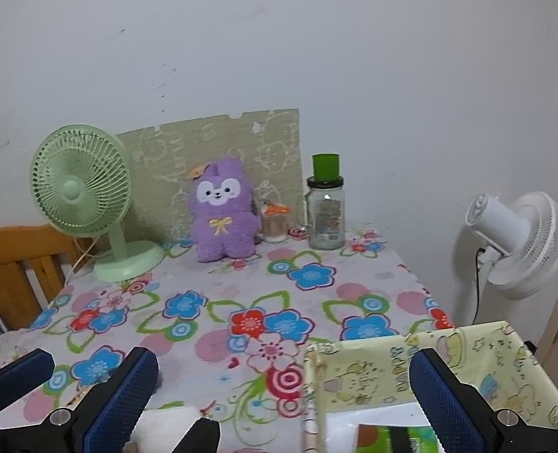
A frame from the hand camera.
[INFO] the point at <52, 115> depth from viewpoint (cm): 60.3
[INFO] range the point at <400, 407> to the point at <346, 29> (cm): 71.7
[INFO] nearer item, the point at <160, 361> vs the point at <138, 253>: point at <160, 361>
